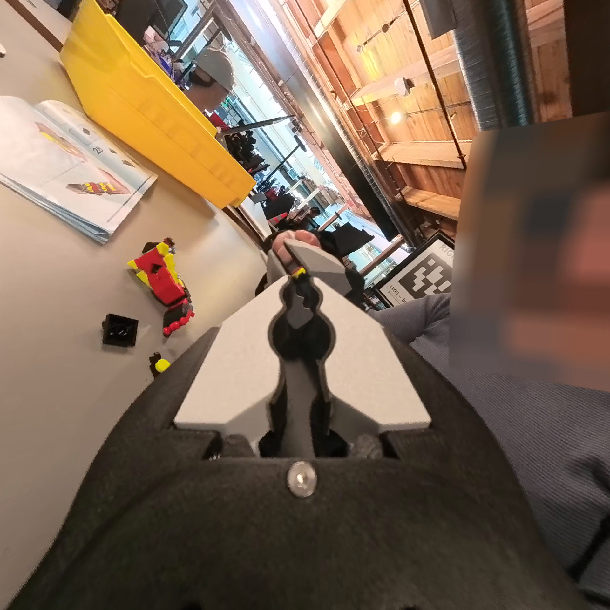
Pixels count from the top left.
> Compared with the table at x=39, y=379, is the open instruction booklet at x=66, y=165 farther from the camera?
yes
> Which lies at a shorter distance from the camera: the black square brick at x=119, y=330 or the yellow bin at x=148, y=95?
The closer one is the black square brick.
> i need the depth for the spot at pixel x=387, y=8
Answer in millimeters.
Somewhere near 3399 millimeters.
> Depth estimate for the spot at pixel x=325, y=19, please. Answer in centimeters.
Estimated at 401.1 centimeters.
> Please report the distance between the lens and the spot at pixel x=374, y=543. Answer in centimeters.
Looks like 4.2 centimeters.
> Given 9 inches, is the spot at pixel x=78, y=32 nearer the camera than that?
no
